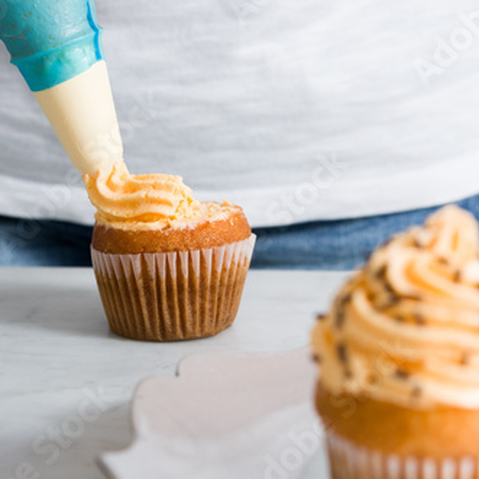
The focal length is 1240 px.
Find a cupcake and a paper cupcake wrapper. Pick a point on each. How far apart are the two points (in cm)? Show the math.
Cupcake: pixel (165, 256), depth ≈ 49.4 cm
Paper cupcake wrapper: pixel (172, 291), depth ≈ 50.3 cm
Offset in the image plane ≈ 1.4 cm
Depth offset = 50.3 − 49.4 = 0.9 cm
Total distance = √(offset in the image plane² + depth offset²) = √(1.4² + 0.9²) = 1.7 cm
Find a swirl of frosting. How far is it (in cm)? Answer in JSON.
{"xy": [440, 326], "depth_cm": 34.1}
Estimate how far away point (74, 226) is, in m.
0.563
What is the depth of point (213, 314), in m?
0.510
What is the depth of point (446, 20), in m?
0.531
